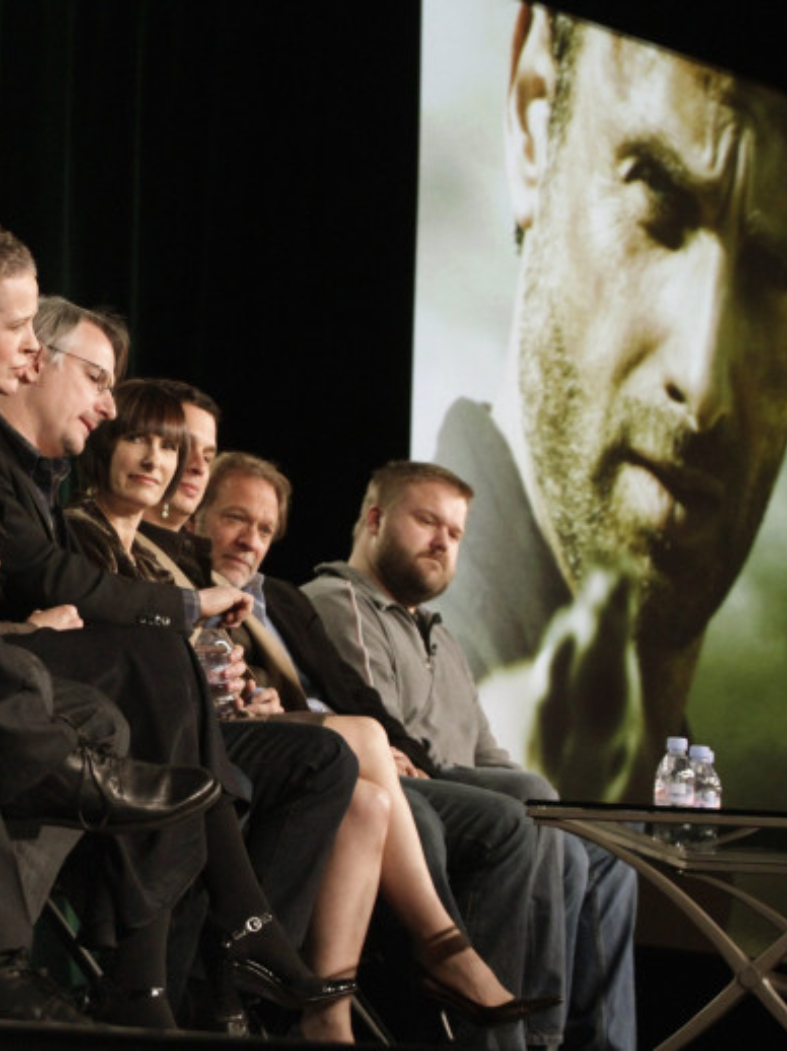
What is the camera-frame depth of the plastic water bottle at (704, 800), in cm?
944.5
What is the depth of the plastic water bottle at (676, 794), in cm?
906.2
